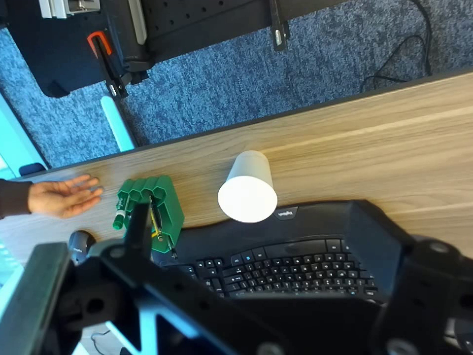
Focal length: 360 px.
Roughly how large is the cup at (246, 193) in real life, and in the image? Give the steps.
True size ≈ 11.6 cm
Edge pixels: (237, 156), (253, 222)
Apparent size = sqrt((253 - 237)^2 + (222 - 156)^2) = 68 px
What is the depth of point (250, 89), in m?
1.360
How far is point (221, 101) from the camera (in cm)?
140.3
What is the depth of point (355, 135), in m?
0.572
